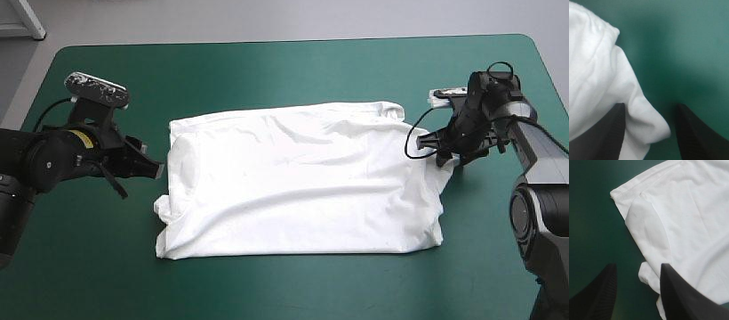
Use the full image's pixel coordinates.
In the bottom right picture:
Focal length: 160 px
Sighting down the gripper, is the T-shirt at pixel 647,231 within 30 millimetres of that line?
no

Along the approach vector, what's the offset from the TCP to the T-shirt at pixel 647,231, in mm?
208 millimetres

